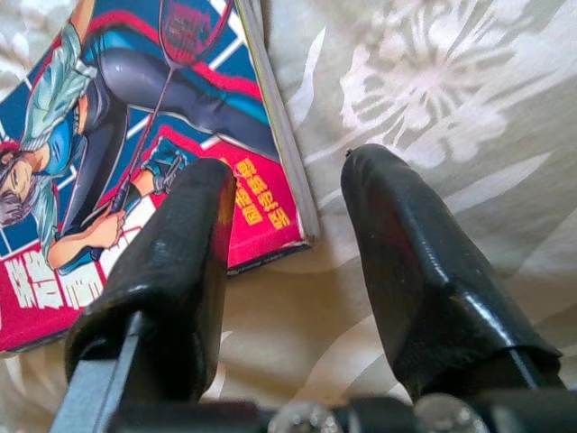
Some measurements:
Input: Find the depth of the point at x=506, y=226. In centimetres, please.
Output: 9.3
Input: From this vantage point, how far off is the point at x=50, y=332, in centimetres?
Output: 17.2
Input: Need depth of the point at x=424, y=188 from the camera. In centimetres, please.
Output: 7.7
